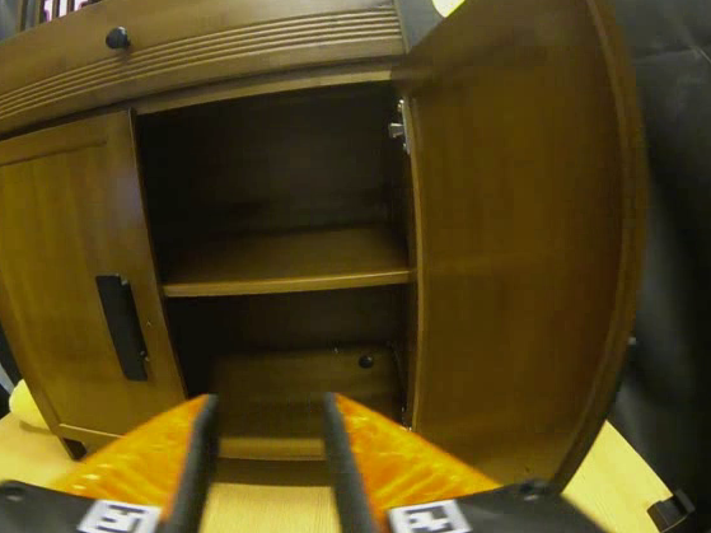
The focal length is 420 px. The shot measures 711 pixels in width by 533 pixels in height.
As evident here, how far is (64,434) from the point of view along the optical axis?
1.518ft

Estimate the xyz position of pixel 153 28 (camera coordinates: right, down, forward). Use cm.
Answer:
(-19.1, -26.9, 30.2)

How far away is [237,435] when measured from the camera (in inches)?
22.02

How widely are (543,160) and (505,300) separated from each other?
9.1 centimetres

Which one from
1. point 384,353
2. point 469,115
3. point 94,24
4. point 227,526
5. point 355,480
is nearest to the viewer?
point 355,480

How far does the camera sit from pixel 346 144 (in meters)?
0.70

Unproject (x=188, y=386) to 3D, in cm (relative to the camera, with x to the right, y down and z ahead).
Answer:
(-19.6, 17.2, 45.0)

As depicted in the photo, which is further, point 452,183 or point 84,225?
point 84,225

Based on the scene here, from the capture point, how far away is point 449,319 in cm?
32.0

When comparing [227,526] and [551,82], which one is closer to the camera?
[551,82]

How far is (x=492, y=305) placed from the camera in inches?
9.16

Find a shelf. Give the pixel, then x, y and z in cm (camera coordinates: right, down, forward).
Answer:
(283, 260), at (-8.9, -0.8, 49.9)

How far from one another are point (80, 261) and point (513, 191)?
422 mm

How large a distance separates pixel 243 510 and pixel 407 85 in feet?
2.19

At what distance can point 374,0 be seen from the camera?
12.31 inches

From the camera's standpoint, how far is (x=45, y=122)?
1.072 ft

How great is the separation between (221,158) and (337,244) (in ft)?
1.05

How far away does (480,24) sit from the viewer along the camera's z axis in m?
0.16
